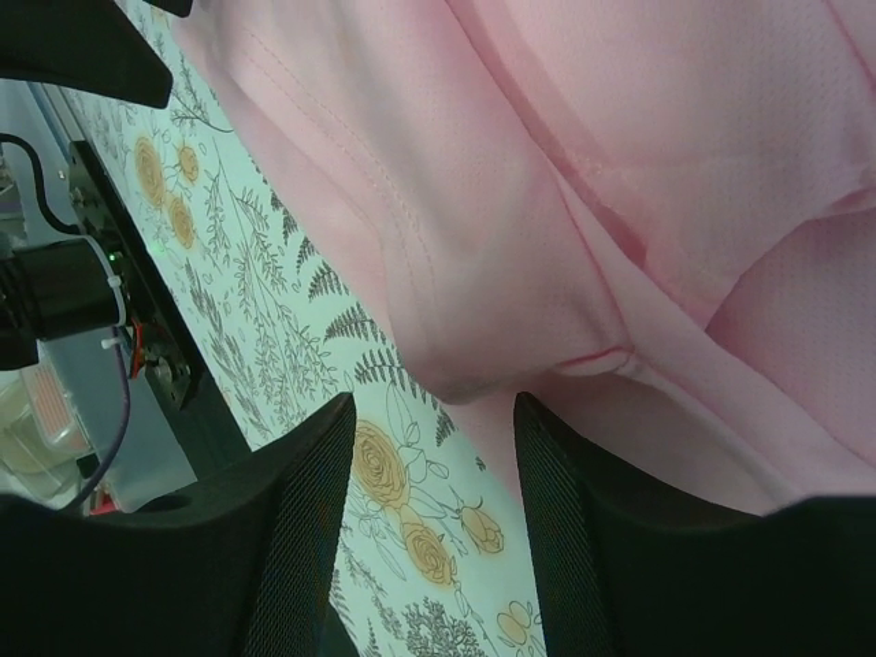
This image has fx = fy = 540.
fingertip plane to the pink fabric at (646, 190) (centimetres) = 1.5
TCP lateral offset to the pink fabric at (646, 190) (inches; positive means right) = +1.8
